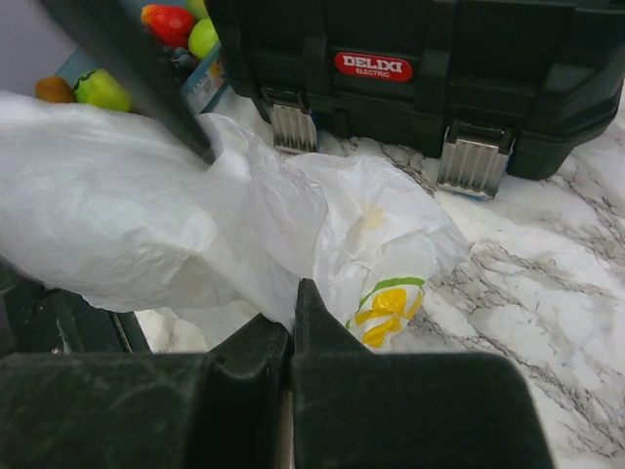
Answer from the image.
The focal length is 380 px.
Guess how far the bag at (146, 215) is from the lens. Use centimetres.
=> 9 cm or so.
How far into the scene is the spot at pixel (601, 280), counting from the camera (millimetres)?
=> 377 mm.
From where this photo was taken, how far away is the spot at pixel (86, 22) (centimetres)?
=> It's roughly 8 cm from the lens.
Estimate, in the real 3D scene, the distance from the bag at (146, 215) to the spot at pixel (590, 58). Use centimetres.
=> Around 34 cm, point to point.
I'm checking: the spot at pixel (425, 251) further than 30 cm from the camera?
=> No.
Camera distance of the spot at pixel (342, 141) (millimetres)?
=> Approximately 519 mm.
